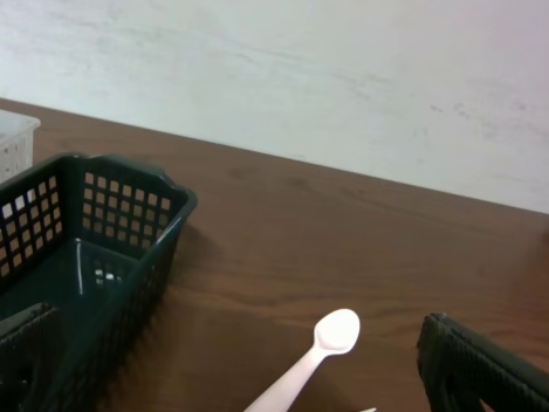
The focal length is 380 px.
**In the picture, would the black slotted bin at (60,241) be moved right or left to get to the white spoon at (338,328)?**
Right

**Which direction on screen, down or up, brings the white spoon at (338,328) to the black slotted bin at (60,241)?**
Up

